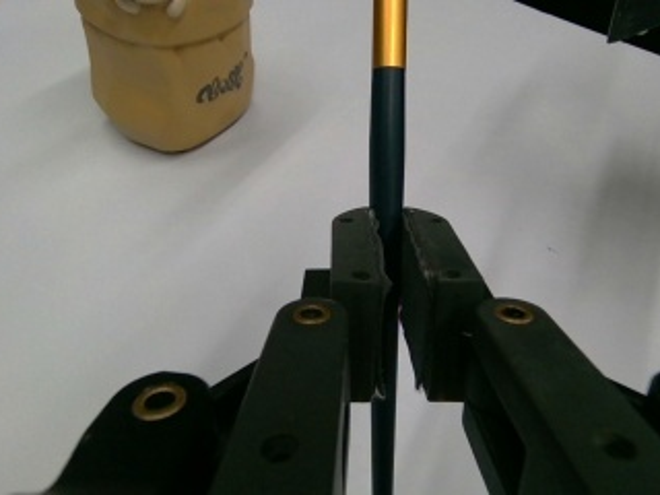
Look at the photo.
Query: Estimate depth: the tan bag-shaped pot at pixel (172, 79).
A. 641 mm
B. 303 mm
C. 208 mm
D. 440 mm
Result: C.
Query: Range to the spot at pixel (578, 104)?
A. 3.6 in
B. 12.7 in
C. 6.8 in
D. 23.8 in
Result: B.
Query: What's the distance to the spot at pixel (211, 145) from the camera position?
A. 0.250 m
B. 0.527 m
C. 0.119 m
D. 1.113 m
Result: A.
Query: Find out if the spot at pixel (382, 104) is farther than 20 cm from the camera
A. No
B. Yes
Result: A.
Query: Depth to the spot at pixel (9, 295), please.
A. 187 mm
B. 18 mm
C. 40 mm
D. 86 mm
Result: A.
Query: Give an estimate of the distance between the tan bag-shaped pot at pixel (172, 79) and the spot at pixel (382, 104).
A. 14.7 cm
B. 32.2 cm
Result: A.
